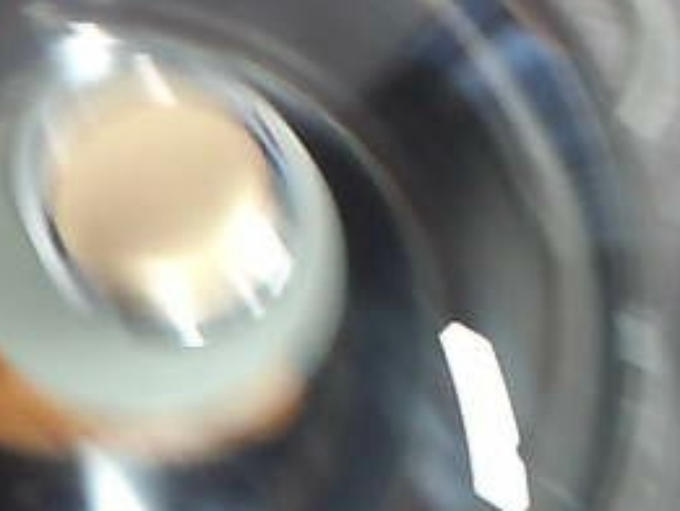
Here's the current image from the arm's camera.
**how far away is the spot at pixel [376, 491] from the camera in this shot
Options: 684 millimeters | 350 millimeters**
350 millimeters

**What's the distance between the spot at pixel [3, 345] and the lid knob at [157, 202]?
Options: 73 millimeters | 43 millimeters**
43 millimeters

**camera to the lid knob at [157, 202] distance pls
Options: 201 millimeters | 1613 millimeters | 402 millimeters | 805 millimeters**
201 millimeters

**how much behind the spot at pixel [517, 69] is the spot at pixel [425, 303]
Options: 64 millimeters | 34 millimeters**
64 millimeters

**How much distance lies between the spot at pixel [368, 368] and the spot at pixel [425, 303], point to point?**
27 millimeters

